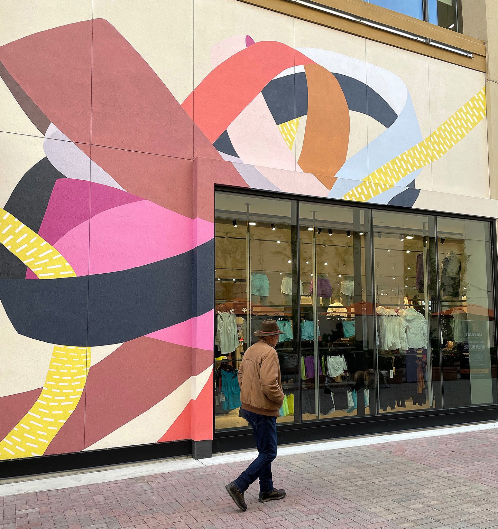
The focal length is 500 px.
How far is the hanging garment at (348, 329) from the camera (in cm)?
854.7
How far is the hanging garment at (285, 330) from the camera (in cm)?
788.3
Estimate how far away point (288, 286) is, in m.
7.945
